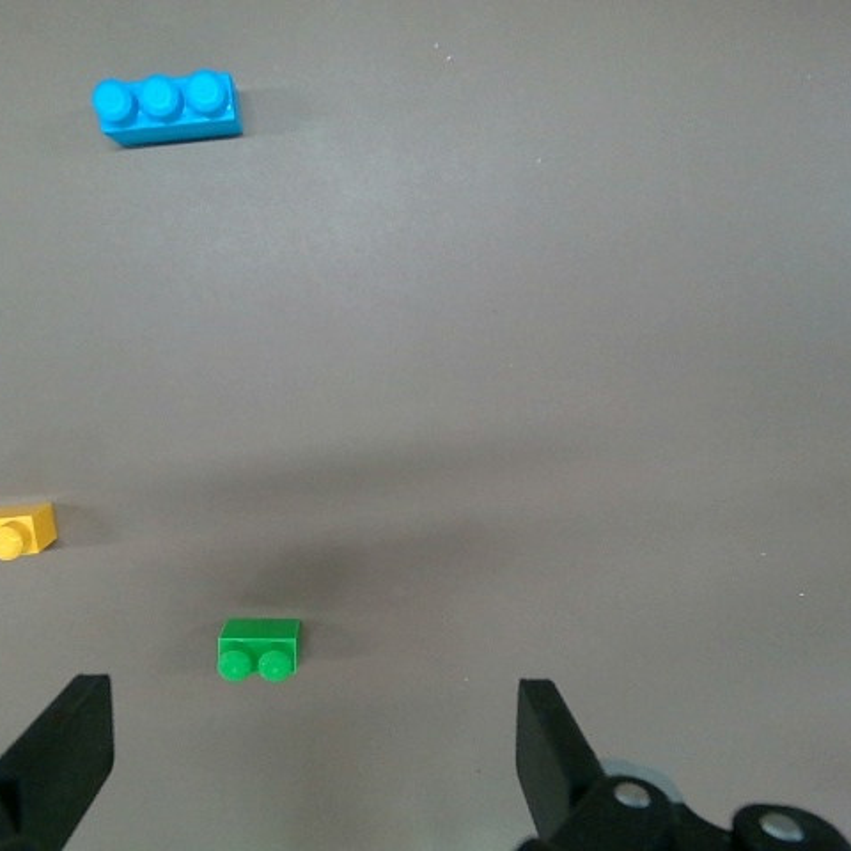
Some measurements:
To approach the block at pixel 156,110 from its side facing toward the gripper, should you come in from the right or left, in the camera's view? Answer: right
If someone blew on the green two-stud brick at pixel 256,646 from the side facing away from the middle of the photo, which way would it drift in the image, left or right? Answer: right
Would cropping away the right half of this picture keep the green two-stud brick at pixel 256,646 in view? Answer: yes
